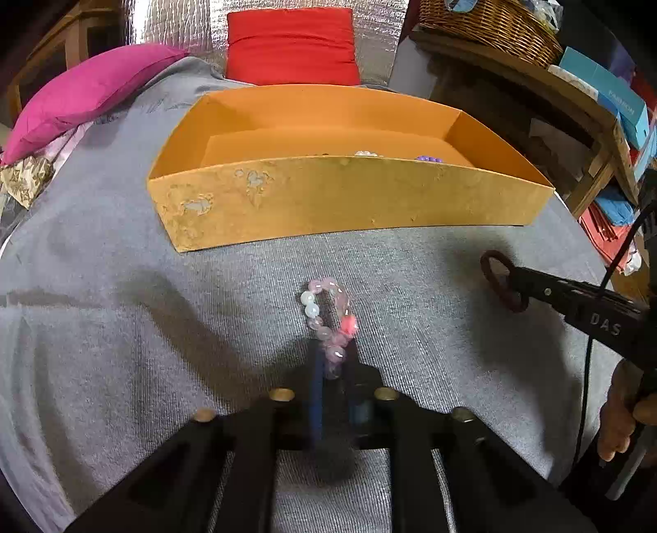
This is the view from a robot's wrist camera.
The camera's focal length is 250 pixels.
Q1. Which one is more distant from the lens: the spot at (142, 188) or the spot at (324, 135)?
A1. spot at (324, 135)

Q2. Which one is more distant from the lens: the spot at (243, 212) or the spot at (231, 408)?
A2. spot at (243, 212)

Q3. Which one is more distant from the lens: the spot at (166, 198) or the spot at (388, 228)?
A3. spot at (388, 228)

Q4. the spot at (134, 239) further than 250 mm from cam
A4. No

